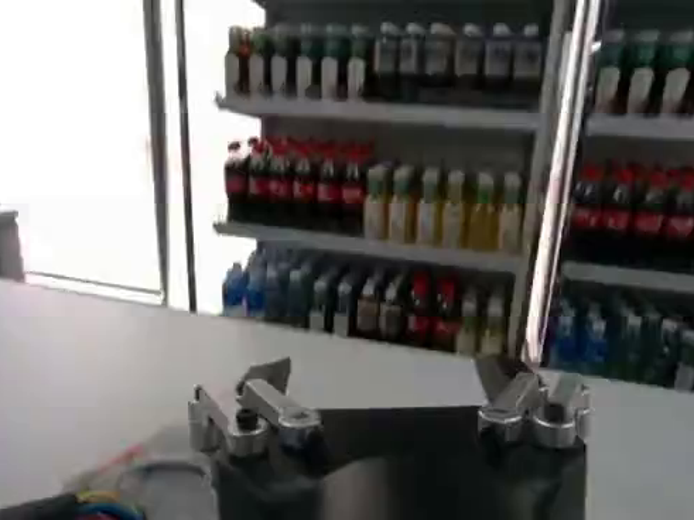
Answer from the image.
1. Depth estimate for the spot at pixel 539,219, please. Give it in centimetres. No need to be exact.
Its depth is about 107 cm.
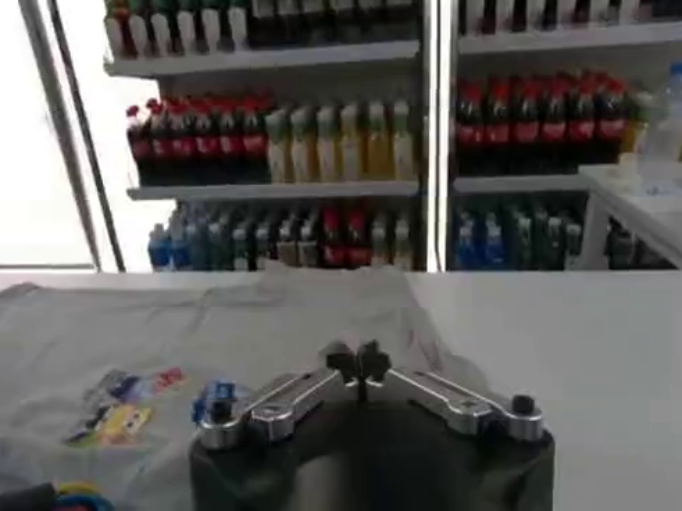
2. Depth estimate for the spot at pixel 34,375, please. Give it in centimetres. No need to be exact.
Its depth is about 44 cm.
